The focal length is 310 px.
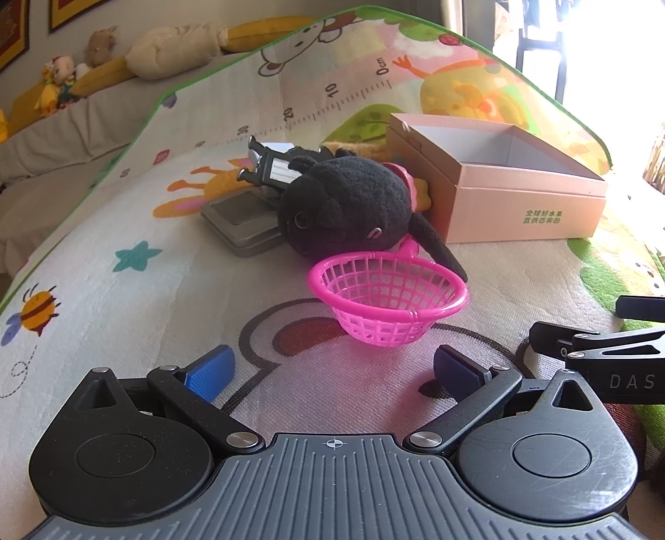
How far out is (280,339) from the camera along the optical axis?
16.8 centimetres

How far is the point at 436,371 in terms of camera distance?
137mm

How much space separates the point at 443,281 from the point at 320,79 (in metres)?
0.530

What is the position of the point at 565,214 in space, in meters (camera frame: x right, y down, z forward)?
(0.219, -0.056, 0.232)

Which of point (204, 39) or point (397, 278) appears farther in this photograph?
point (204, 39)

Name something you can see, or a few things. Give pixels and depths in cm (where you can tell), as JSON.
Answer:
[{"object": "grey flat tin", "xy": [241, 222], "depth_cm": 23.6}, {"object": "open pink cardboard box", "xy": [520, 200], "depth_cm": 21.9}, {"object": "black plush toy", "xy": [347, 206], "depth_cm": 17.5}, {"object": "pink toy net basket", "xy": [391, 303]}]

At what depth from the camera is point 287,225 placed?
0.190m

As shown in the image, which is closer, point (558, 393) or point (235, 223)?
point (558, 393)

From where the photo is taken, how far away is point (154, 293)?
7.59 inches

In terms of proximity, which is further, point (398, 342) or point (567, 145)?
point (567, 145)

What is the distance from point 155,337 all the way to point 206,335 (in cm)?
3.4

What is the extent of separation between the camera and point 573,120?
0.386 metres

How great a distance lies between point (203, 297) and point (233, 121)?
0.541 metres

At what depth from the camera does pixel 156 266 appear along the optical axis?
0.216 meters

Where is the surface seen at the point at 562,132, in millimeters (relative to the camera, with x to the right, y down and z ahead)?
(398, -246, 391)

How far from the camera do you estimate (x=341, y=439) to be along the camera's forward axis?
0.062 metres

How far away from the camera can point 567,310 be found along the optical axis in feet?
0.588

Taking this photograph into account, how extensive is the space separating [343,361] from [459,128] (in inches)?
13.98
